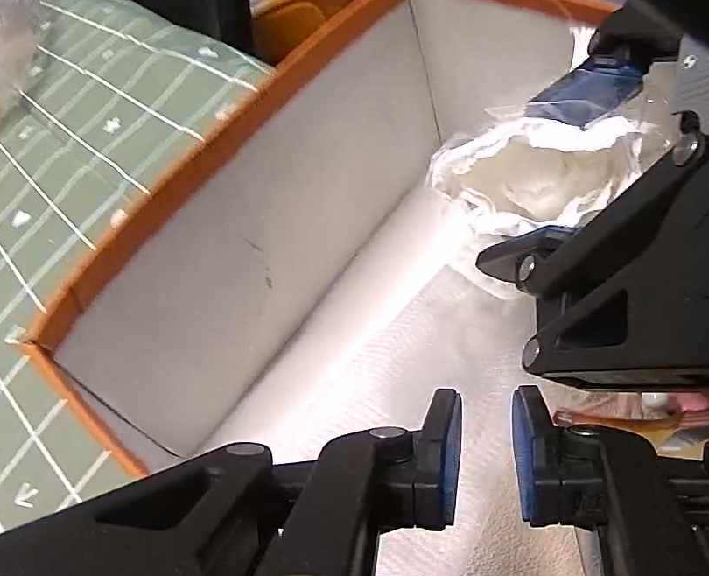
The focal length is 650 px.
Question: closest to cam between point (292, 551) and point (354, 222)?
Answer: point (292, 551)

Question: What is the Euclidean distance between point (144, 241) and point (354, 222)? Report lengths in millimetres. Number only.
Answer: 114

Question: From the camera's point of view, which is nearer: point (284, 551) or point (162, 105)?
Answer: point (284, 551)

Question: At what distance from the camera does point (152, 292) appear? Report lengths in millimetres. Number only.
Answer: 224

Question: hey which is further back, point (144, 241) or point (438, 488)
Answer: point (144, 241)

Question: How far is point (438, 488) away from point (284, 551)? Report lengths in millimetres. Number only.
Answer: 35

